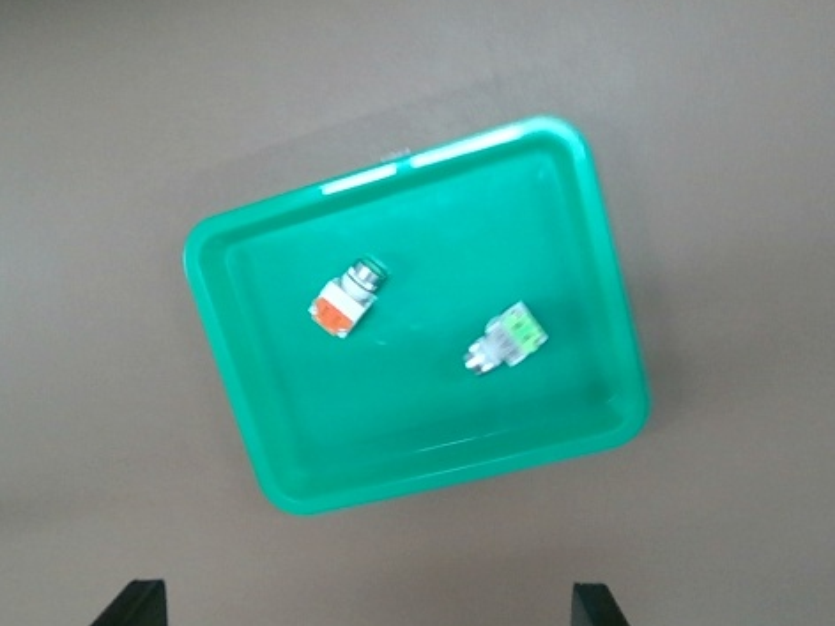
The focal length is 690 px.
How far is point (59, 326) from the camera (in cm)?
61.2
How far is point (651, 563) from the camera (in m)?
0.591
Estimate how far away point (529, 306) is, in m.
0.558
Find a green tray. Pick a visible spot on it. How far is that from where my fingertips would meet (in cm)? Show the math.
Where the fingertips would meet: pixel (372, 597), depth ≈ 16.4 cm
Green tray: pixel (483, 223), depth ≈ 54.7 cm
Ahead = object depth - fingertip depth = 54.7 - 16.4 = 38.3 cm
Right of the fingertips ≈ 6.4 cm
Down from the fingertips ≈ -15.4 cm
Distance = √(ahead² + right² + down²) = √(38.3² + 6.4² + (-15.4)²) = 41.8 cm
